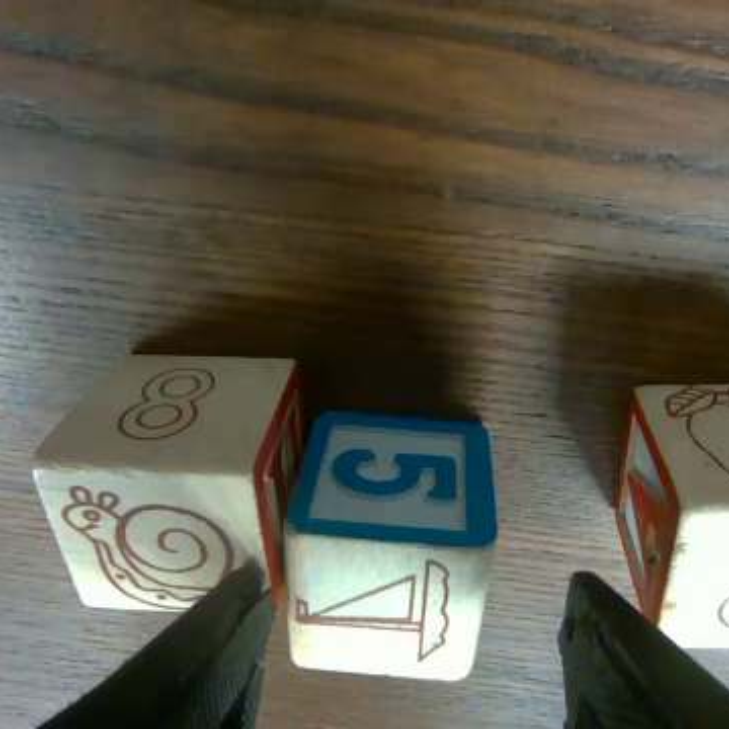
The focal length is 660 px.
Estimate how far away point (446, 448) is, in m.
0.11
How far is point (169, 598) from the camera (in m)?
0.10
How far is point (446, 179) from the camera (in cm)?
9.4
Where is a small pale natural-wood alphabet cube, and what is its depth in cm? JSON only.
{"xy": [167, 462], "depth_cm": 8.6}
